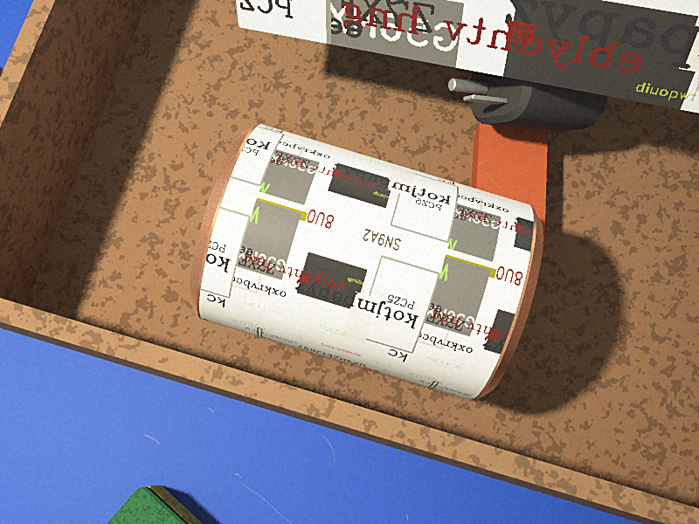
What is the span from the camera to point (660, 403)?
1.077 feet

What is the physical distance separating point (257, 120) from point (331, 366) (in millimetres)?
115

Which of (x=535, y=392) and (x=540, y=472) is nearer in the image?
(x=540, y=472)

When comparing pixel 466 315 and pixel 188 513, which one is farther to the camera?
pixel 188 513

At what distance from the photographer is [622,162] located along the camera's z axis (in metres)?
0.353

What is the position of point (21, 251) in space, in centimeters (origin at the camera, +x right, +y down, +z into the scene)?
(-13.1, -0.4, 32.1)

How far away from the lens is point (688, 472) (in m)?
0.322

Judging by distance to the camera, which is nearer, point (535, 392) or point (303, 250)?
point (303, 250)

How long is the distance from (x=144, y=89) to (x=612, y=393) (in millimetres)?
242

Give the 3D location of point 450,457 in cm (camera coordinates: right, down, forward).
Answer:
(3.2, 6.2, 25.3)

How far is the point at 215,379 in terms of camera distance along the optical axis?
0.852 ft

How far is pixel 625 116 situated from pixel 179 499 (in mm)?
252

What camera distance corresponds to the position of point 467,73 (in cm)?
36.4

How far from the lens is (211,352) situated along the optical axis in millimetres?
334

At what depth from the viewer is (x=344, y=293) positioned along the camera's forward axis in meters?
0.258

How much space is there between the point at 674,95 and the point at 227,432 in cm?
21.2

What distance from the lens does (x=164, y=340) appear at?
335mm
